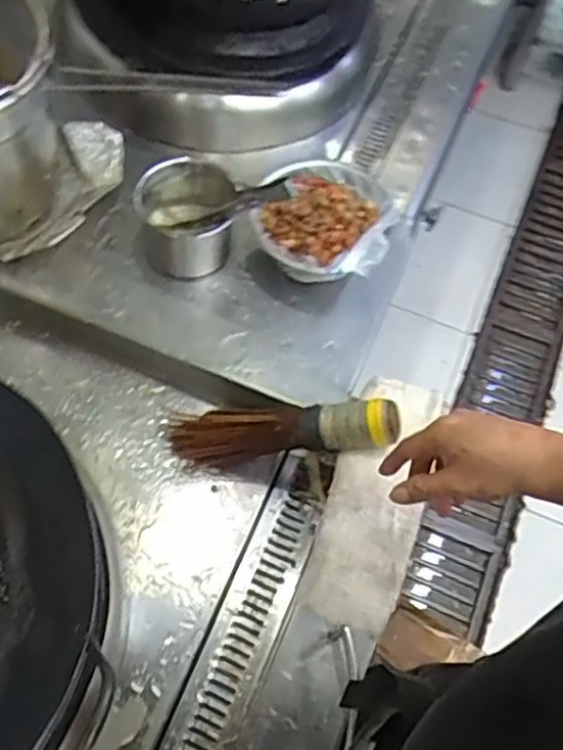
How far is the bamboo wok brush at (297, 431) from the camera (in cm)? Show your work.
Opposite edges: (168, 444), (400, 423)
True span across the line of sight ~ 26.1 cm
Span in the image = sqrt((400 - 168)**2 + (444 - 423)**2) = 233 px
Focal length ~ 710 px
Depth = focal length * true span / span in the image = 710 * 26.1 / 233 = 79.5 cm
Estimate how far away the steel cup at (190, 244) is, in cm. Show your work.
Opposite edges: (185, 157), (185, 281)
True span across the line of sight ~ 15.5 cm
Span in the image = 281 - 157 = 124 px
Depth = focal length * true span / span in the image = 710 * 15.5 / 124 = 88.8 cm
